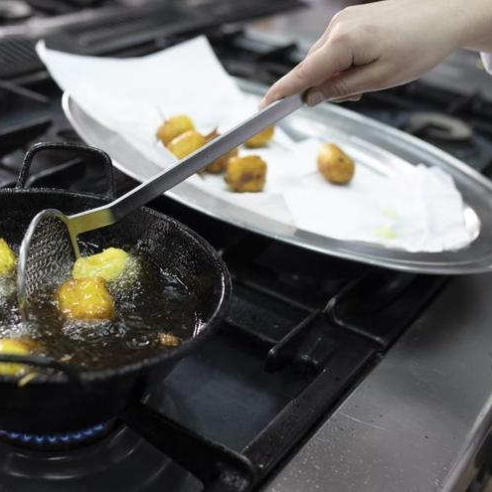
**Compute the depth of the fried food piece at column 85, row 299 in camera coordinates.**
Around 805 millimeters.

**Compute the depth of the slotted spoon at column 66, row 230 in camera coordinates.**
Around 848 millimeters.

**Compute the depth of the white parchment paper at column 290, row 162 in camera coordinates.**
Around 1210 millimeters.

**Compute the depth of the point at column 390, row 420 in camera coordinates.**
Around 855 millimeters.

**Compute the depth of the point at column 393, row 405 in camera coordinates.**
Around 870 millimeters.

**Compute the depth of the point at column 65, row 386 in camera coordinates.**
Around 702 millimeters.

